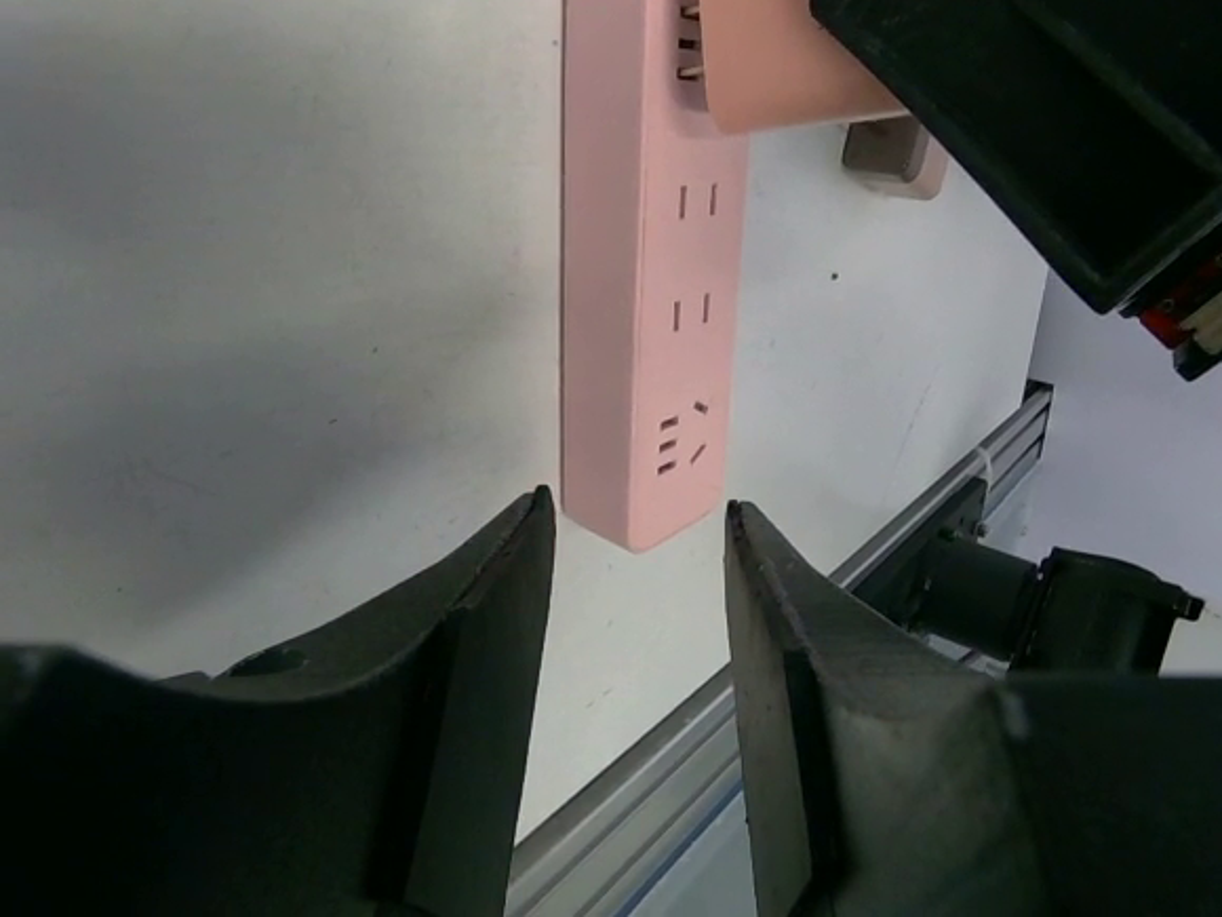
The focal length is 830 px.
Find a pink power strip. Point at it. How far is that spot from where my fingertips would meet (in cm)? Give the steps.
Where the fingertips would meet: pixel (638, 514), depth ~ 14.9 cm
Pink power strip: pixel (654, 180), depth ~ 18.7 cm
Ahead = object depth - fingertip depth = 18.7 - 14.9 = 3.8 cm
Right of the fingertips ~ 0.2 cm
Down from the fingertips ~ -7.1 cm
Straight-line distance = sqrt(ahead**2 + right**2 + down**2) = sqrt(3.8**2 + 0.2**2 + (-7.1)**2) = 8.1 cm
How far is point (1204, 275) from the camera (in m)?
0.120
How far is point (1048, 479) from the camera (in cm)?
74.6
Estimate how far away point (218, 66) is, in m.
0.135
